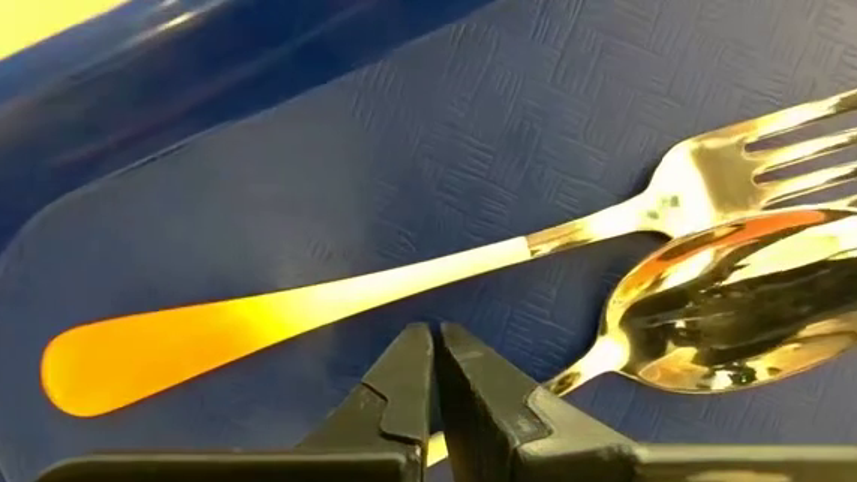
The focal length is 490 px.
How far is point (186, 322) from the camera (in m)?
0.114
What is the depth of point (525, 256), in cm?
11.1
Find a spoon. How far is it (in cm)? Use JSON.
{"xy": [746, 301], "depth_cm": 10.4}
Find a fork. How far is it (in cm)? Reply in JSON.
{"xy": [117, 360], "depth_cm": 11.4}
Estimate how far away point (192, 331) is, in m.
0.114
